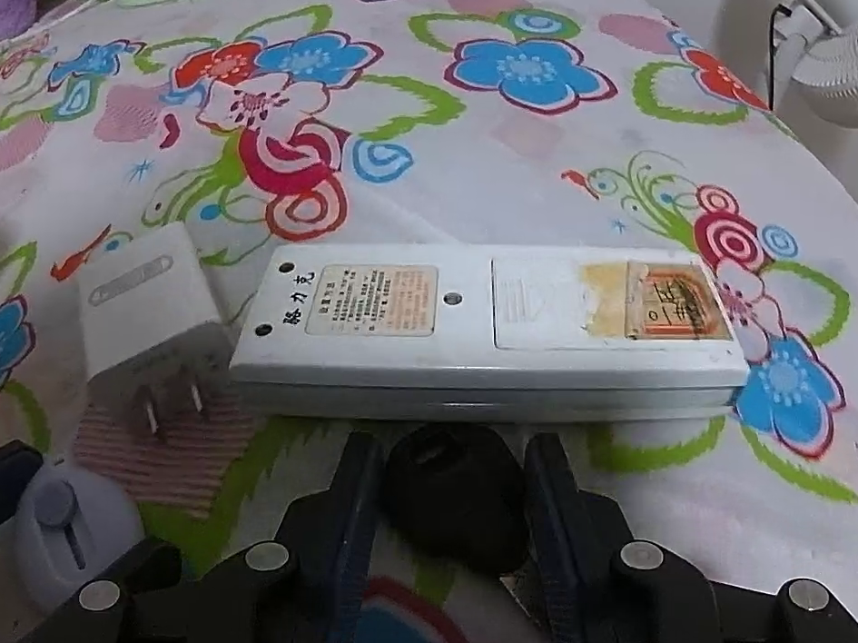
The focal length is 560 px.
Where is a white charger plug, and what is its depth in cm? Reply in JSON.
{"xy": [156, 337], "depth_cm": 12.2}
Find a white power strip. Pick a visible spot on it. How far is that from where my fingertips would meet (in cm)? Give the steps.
Where the fingertips would meet: pixel (456, 464), depth ≈ 12.9 cm
White power strip: pixel (399, 332), depth ≈ 12.5 cm
Ahead = object depth − fingertip depth = 12.5 − 12.9 = -0.4 cm
Right of the fingertips ≈ -1.3 cm
Down from the fingertips ≈ -3.1 cm
Distance = √(ahead² + right² + down²) = √((-0.4)² + (-1.3)² + (-3.1)²) = 3.4 cm
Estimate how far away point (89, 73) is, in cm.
28.5
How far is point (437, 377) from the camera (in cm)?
12.0
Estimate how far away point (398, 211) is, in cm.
18.4
